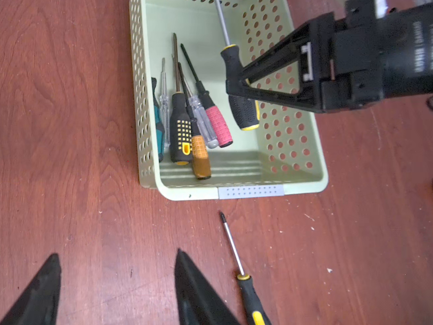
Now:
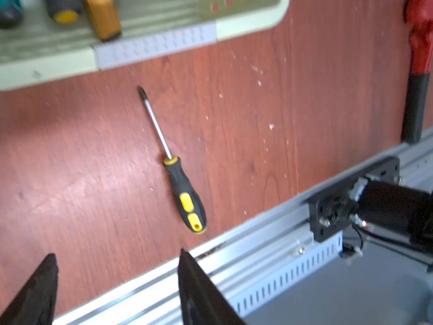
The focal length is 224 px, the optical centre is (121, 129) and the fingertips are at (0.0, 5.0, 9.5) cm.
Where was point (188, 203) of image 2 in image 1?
[260, 323]
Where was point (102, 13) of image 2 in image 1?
[201, 163]
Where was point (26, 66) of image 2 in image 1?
[186, 190]
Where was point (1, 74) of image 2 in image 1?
[174, 192]
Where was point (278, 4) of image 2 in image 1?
[321, 179]
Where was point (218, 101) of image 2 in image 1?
[279, 235]
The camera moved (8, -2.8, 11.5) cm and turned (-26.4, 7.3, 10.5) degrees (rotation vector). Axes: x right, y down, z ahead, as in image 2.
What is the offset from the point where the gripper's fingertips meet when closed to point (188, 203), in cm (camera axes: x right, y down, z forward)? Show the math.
Same point in image 1: (260, 323)
Lens distortion: small, but non-square pixels can throw off triangulation
Depth by eye: about 22.9 cm
Right of the camera: about 6.8 cm
Down from the camera: about 7.1 cm
From the fingertips = (right, down, depth) - fingertips = (6.8, 7.1, 22.9) - (0.0, 5.0, 9.5) = (6.8, 2.1, 13.4) cm
Between the fingers? no
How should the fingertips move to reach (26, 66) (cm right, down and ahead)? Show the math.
Same point in image 1: (186, 190)
Lens distortion: small
With the camera's turn undone = (186, 190) rotated by (26.4, -7.3, -10.5) degrees = (156, 75)
Disparity in x = 156 - 26 = 130 px
Pixels from centre = 156 - 121 = 35 px
Depth = (focal length * move right - pixels from centre * move ahead) / disparity = (224 * 8 - 35 * 11.5) / 130 = (1792 - 402.5) / 130 = 1389.5 / 130 = 10.7 cm
Right of the camera: about -4.6 cm
Down from the camera: about -2.8 cm
From the fingertips = (right, down, depth) - fingertips = (-4.6, -2.8, 10.7) - (0.0, 5.0, 9.5) = (-4.6, -7.8, 1.2) cm
Between the fingers? no
